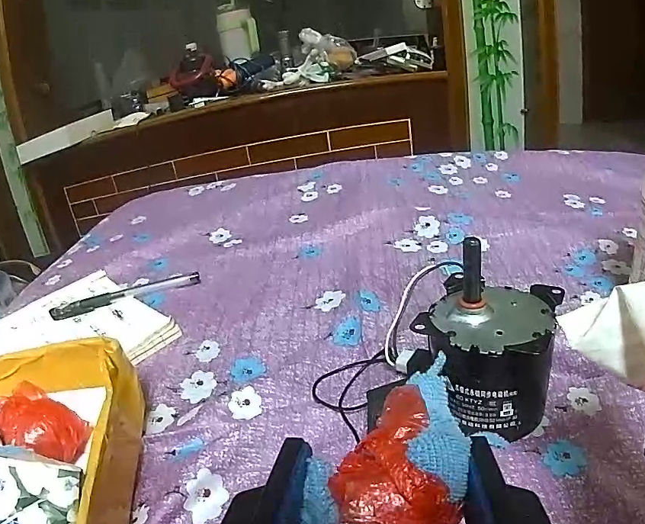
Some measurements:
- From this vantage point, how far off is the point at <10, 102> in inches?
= 44.2
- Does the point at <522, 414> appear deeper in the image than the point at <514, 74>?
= Nope
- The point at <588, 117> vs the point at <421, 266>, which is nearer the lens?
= point at <421, 266>
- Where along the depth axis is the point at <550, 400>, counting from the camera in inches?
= 8.3
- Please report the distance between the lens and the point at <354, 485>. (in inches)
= 3.7
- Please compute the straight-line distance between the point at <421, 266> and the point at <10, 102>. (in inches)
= 54.0
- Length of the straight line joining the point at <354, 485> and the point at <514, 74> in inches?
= 52.7
